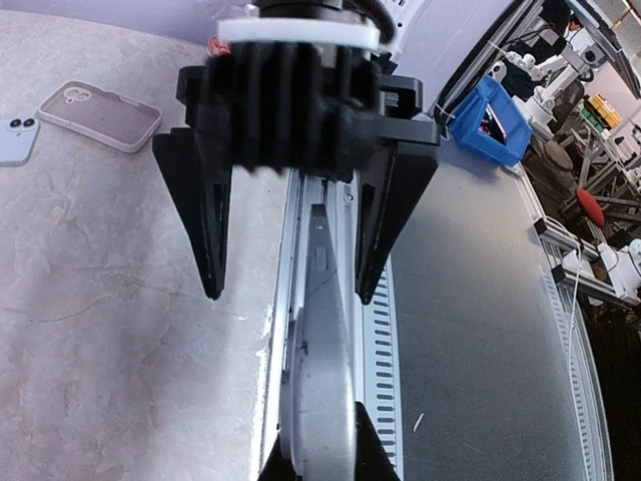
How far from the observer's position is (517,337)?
42.2 cm

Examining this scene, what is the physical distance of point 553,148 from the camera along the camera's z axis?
2.359 metres

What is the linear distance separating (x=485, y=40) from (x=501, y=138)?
0.676 ft

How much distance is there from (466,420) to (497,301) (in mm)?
188

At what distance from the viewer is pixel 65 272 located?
0.242m

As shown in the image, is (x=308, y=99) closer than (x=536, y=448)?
Yes

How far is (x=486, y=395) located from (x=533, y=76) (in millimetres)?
1071

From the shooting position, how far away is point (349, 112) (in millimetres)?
86

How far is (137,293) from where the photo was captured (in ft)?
0.863

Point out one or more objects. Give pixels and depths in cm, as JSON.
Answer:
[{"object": "pinkish case", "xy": [100, 116], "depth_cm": 33.7}]

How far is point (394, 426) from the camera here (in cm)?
28.7

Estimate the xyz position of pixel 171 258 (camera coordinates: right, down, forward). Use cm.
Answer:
(-13.2, 1.5, 29.4)

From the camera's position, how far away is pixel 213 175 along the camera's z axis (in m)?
0.134

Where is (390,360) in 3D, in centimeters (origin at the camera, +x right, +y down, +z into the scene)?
(6.6, 11.5, 32.6)

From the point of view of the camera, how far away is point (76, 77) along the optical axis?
14.08 inches

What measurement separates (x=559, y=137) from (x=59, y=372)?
12.333 feet

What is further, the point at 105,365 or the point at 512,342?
the point at 512,342

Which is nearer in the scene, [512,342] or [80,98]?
[80,98]
